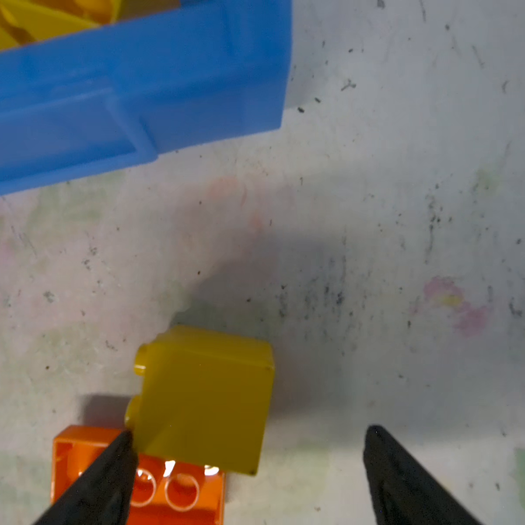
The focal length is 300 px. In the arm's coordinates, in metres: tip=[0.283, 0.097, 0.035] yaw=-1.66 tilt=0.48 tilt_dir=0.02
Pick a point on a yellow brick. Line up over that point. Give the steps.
Yellow brick: pixel (207, 400)
Going straight down, the gripper lands at: (245, 439)
Gap right in the image ≈ -0.011 m
Gap up in the image ≈ 0.013 m
Image right, in the arm's axes = (cos(yaw), sin(yaw)) = (cos(-1.66), sin(-1.66)) = (-0.089, -0.996)
Image up, in the arm's axes = (-sin(yaw), cos(yaw)) = (0.996, -0.089)
Move = gap right × image right + gap up × image up = -0.011 × (-0.089, -0.996) + 0.013 × (0.996, -0.089) = (0.014, 0.010) m
Target = tip + move = (0.283, 0.097) + (0.014, 0.010) = (0.297, 0.107) m
Length of the move = √(0.014² + 0.010²) = 0.017 m
Lined up before moving (within 0.02 m)? 0.017 < 0.02, so yes
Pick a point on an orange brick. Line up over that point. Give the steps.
Orange brick: pixel (180, 500)
Going straight down, the gripper lands at: (245, 439)
Gap right in the image ≈ -0.025 m
Gap up in the image ≈ -0.028 m
Image right, in the arm's axes = (cos(yaw), sin(yaw)) = (cos(-1.66), sin(-1.66)) = (-0.089, -0.996)
Image up, in the arm's axes = (-sin(yaw), cos(yaw)) = (0.996, -0.089)
Move = gap right × image right + gap up × image up = -0.025 × (-0.089, -0.996) + (-0.028) × (0.996, -0.089) = (-0.026, 0.027) m
Target = tip + move = (0.283, 0.097) + (-0.026, 0.027) = (0.257, 0.124) m
Length of the move = √((-0.026)² + 0.027²) = 0.037 m
Lined up before moving (within 0.02 m)? 0.037 ≥ 0.02, so no
